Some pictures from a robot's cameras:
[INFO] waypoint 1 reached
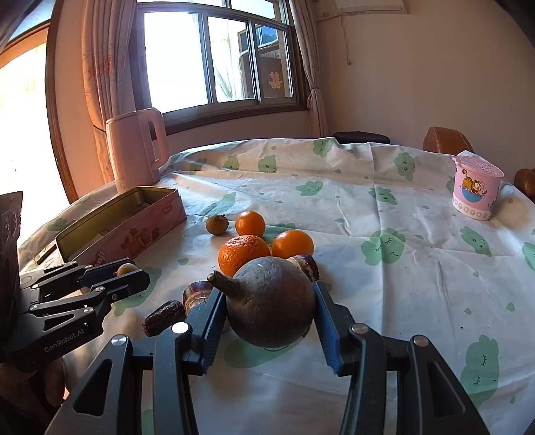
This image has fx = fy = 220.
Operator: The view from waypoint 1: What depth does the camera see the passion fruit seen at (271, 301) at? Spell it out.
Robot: Nine centimetres.
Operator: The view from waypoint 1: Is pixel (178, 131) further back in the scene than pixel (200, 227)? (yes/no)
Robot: Yes.
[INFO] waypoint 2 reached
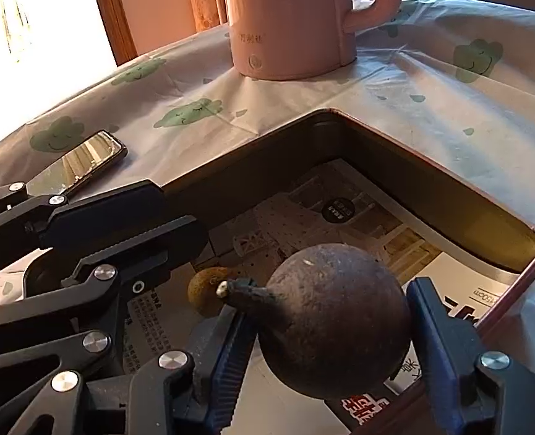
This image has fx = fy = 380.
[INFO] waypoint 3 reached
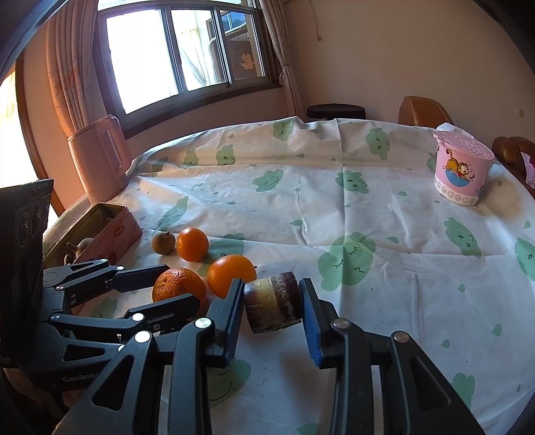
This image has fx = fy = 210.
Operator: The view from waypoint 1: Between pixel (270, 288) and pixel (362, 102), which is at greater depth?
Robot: Pixel (362, 102).
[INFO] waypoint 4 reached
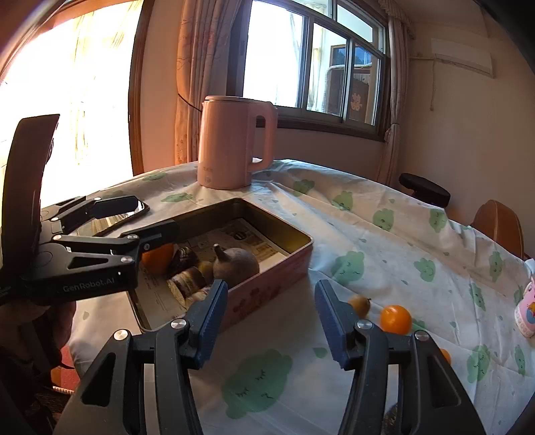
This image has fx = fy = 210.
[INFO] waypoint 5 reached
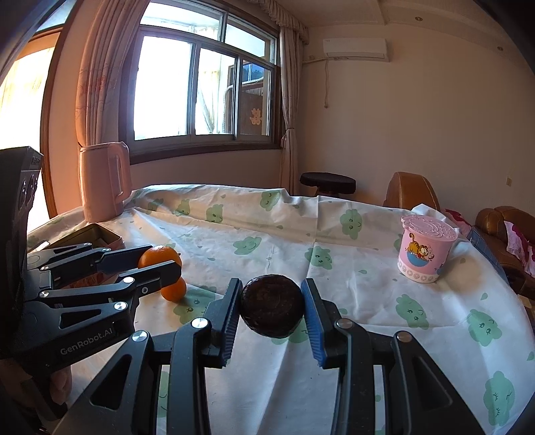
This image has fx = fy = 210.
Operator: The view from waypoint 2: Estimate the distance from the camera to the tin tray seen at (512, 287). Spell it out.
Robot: Eleven centimetres.
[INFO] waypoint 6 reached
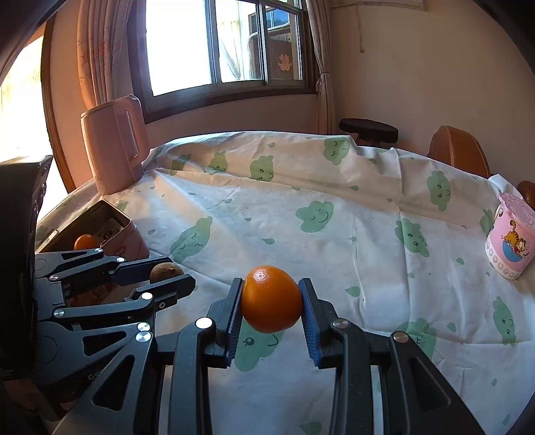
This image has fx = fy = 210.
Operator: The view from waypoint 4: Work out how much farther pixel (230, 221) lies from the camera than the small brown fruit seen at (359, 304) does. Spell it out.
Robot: Fourteen centimetres.
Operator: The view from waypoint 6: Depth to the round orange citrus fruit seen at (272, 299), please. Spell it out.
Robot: Ten centimetres.
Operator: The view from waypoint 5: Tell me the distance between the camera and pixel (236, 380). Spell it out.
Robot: Fourteen centimetres.
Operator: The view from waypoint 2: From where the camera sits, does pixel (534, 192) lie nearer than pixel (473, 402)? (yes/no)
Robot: No.
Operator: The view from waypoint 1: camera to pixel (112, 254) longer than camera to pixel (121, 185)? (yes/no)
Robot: No.
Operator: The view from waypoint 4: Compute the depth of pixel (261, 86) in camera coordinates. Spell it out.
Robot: One hundred thirteen centimetres.
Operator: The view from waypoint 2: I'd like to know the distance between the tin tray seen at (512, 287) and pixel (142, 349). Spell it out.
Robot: Seventeen centimetres.
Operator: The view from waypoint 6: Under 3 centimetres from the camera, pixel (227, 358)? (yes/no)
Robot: No.
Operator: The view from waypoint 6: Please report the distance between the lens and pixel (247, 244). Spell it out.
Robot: Twenty-one centimetres.
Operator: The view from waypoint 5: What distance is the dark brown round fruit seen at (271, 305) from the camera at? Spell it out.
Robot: Ten centimetres.
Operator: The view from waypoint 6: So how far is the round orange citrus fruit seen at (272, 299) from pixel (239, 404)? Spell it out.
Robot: Eight centimetres.
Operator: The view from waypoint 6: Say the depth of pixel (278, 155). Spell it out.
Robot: Thirty-two centimetres.
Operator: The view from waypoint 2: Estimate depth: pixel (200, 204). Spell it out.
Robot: Twenty-one centimetres.
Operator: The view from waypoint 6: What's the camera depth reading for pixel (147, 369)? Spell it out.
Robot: Five centimetres.
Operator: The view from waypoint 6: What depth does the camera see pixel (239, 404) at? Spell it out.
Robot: Ten centimetres.
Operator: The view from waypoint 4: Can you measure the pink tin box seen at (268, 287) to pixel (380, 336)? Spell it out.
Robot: Fourteen centimetres.
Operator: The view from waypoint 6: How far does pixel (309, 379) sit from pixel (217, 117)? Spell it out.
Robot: One hundred forty-eight centimetres.
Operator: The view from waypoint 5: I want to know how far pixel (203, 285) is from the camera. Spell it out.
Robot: Twenty-five centimetres.
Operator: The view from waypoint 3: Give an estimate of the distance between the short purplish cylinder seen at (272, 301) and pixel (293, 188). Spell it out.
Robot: Twenty centimetres.
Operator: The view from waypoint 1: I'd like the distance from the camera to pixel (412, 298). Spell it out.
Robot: Fourteen centimetres.
